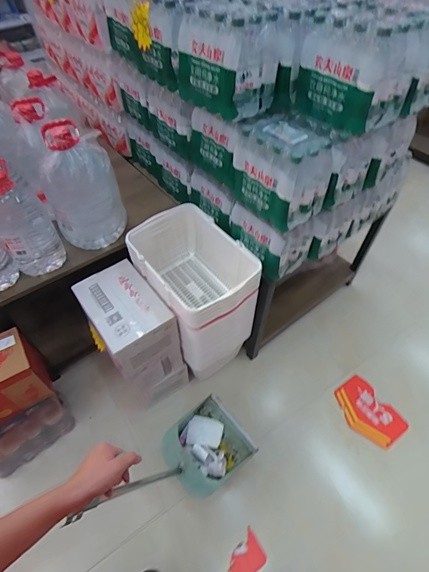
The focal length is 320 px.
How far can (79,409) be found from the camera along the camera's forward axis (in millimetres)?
1367

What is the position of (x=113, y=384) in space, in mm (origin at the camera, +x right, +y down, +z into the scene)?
(-438, 428, 1410)

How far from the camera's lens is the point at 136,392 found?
1.400 meters

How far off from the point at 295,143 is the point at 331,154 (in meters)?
0.104

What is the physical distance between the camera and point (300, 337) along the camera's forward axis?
59.38 inches

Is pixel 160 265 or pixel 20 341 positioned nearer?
pixel 20 341

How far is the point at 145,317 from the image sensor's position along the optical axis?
1.047m

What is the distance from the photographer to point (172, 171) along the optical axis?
127.6 centimetres

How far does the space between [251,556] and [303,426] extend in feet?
1.533

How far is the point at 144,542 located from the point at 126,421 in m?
0.418

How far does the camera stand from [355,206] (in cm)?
106.1

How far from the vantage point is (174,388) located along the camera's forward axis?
140.1cm

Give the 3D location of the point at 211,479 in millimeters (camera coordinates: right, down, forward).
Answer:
(-9, 636, 1068)

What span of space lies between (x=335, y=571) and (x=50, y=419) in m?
1.115

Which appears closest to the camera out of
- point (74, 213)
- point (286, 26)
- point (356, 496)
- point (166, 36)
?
point (286, 26)

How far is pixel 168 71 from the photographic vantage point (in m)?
0.976

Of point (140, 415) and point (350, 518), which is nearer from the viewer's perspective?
point (350, 518)

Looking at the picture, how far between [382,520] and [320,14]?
1563mm

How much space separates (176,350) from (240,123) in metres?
0.772

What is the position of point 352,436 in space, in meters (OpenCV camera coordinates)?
(0.545, 0.594, 1.285)

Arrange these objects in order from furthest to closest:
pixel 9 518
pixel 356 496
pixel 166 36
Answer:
1. pixel 356 496
2. pixel 166 36
3. pixel 9 518

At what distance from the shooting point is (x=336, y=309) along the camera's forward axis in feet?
5.309

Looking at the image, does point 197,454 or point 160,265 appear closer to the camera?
point 197,454
